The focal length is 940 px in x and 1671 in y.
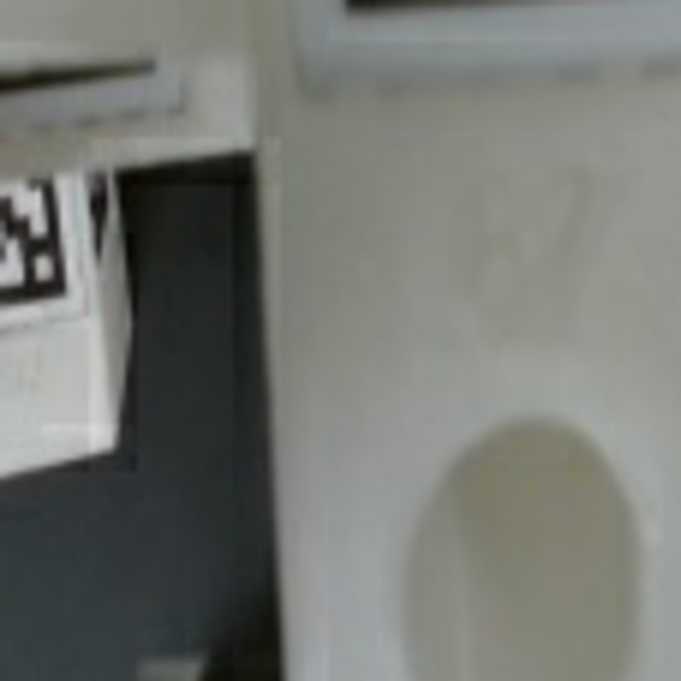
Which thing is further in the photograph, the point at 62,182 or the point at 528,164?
the point at 62,182

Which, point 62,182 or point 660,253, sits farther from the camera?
point 62,182

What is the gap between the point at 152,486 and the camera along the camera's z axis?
0.228 metres

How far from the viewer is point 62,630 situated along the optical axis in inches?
9.35

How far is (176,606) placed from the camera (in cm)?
23.7

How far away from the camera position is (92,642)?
23.9 centimetres

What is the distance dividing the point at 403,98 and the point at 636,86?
0.042 ft

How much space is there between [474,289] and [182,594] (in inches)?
7.55

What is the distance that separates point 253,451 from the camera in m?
0.227

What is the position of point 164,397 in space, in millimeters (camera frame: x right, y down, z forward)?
(-40, 7, 223)

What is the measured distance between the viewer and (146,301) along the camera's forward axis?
0.710 ft

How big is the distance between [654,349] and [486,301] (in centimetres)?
1.0

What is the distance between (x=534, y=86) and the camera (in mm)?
50

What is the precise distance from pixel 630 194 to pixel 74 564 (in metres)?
0.200

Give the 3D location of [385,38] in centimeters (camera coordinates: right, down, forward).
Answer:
(0.2, -0.9, 5.0)

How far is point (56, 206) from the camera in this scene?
0.170 m

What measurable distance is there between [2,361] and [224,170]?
5.5cm

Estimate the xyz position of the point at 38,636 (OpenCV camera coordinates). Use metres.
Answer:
(-0.071, 0.039, 0.238)

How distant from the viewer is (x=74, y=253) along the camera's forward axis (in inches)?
6.74

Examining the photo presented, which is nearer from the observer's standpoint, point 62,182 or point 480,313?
point 480,313
